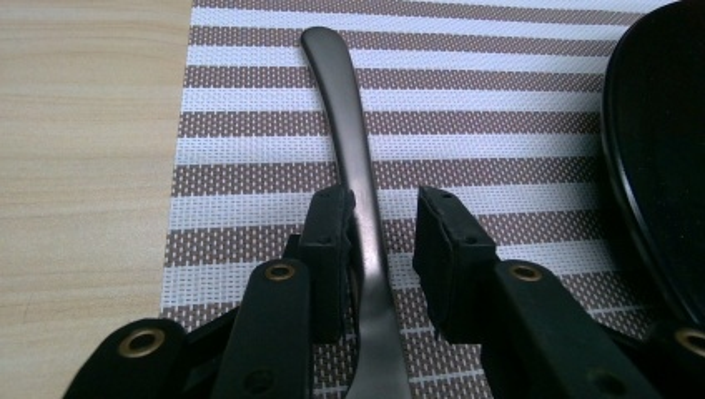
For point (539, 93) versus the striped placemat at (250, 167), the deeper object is point (539, 93).
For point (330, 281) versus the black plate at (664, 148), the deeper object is the black plate at (664, 148).
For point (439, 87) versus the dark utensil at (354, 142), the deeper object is point (439, 87).
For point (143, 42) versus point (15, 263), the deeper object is point (143, 42).
